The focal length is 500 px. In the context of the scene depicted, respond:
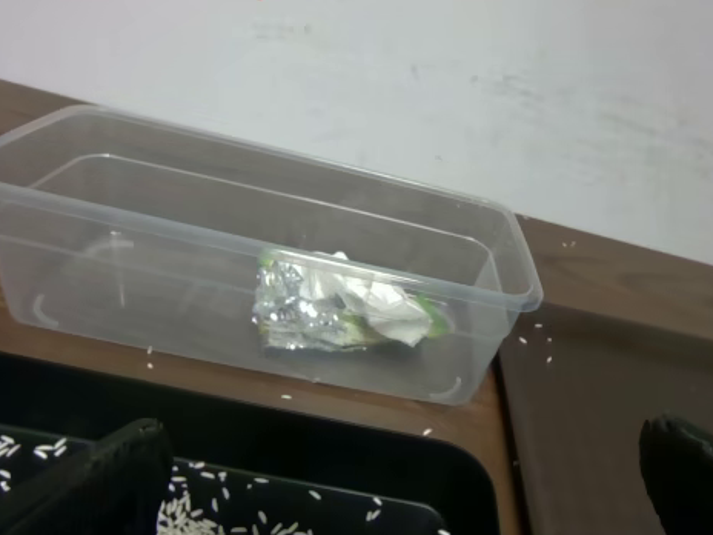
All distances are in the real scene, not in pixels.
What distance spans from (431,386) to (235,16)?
1.491ft

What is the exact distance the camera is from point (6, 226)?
272 millimetres

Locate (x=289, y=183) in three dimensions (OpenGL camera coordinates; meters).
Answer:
(-0.049, 0.063, -0.380)

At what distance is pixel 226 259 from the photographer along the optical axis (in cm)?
27.1

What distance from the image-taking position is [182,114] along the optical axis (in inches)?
24.31

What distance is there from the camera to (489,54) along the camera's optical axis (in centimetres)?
52.5

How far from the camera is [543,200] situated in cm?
60.0

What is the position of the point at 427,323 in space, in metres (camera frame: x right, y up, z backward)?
(0.042, -0.033, -0.289)

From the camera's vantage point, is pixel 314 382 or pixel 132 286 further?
pixel 314 382

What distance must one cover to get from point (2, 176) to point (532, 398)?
350 mm

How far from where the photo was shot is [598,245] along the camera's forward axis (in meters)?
0.58

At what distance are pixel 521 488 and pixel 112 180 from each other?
0.35 m

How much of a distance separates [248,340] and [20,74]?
20.90 inches

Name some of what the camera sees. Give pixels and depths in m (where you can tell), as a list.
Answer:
- clear tub [5, 151]
- crumpled wrapper [343, 303]: 0.285 m
- black tray [311, 435]: 0.249 m

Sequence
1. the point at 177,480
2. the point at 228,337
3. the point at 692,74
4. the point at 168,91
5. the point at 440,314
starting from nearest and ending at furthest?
the point at 177,480 < the point at 440,314 < the point at 228,337 < the point at 692,74 < the point at 168,91

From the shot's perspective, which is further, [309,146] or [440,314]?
[309,146]

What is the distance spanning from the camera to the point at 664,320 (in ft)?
1.53

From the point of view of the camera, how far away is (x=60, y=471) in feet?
0.24
